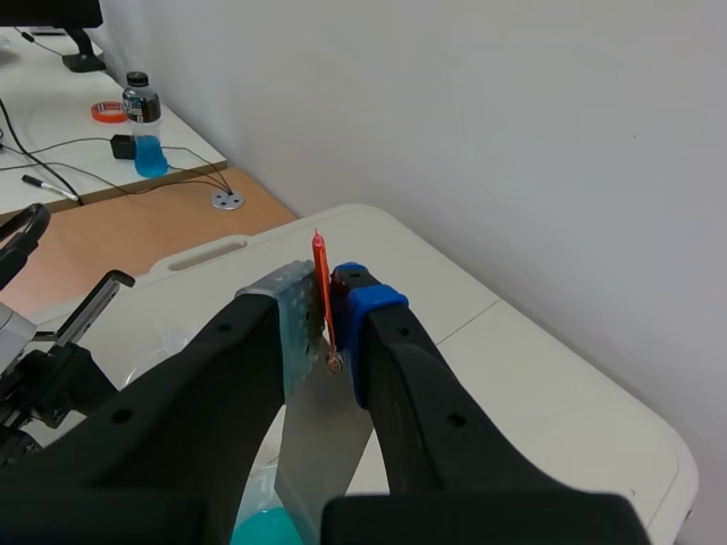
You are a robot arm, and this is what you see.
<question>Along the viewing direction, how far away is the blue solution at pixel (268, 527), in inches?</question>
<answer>approximately 12.6 inches</answer>
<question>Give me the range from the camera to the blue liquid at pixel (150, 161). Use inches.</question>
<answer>approximately 39.7 inches</answer>
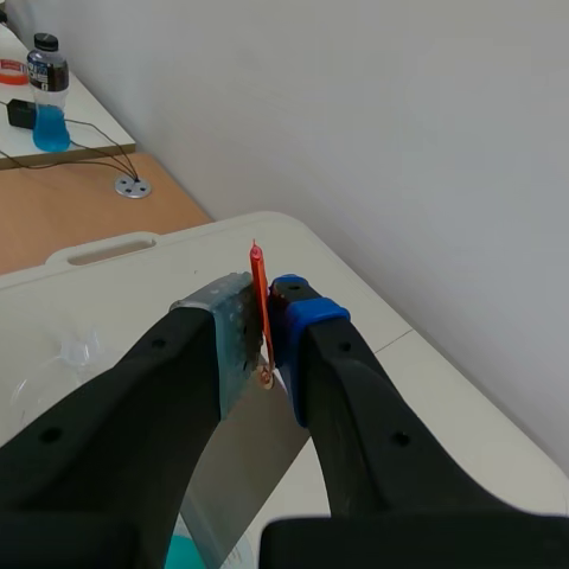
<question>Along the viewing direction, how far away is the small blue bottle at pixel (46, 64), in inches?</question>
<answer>approximately 33.3 inches</answer>
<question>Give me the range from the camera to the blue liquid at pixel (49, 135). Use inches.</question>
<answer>approximately 37.6 inches</answer>
